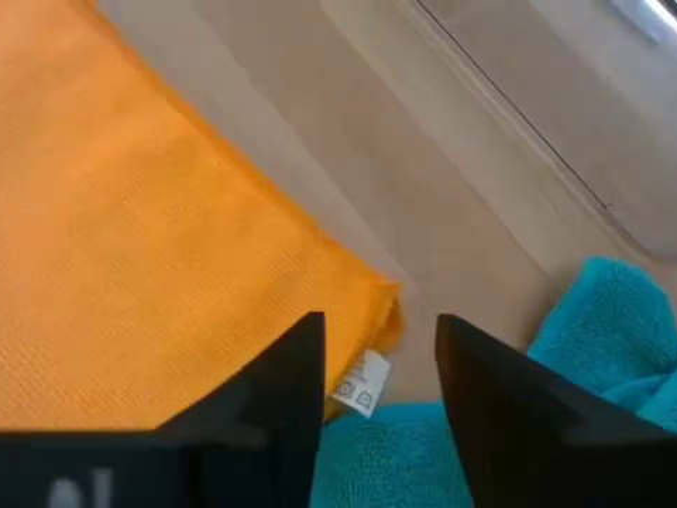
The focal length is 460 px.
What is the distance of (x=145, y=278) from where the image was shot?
0.558ft

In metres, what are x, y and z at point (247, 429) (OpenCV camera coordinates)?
(-0.011, 0.021, 0.056)

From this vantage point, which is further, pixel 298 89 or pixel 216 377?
pixel 298 89

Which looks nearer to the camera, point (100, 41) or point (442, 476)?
point (442, 476)

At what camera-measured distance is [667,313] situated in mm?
176

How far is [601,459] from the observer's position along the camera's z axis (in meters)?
0.050

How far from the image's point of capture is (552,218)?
19.8cm

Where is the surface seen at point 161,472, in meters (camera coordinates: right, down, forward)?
(-0.014, 0.017, 0.035)

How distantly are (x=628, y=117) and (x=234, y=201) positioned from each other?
19.0cm

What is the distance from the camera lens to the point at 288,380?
71mm

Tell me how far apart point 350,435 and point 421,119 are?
0.135 metres

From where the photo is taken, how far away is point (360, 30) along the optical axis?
0.213 m

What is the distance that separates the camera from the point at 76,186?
0.581ft

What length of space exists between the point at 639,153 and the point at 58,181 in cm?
25.4

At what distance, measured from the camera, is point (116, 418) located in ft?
0.514

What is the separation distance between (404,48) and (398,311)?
0.405 ft

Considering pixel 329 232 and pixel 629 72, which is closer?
pixel 329 232

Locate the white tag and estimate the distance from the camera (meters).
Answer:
(361, 381), 0.166 meters
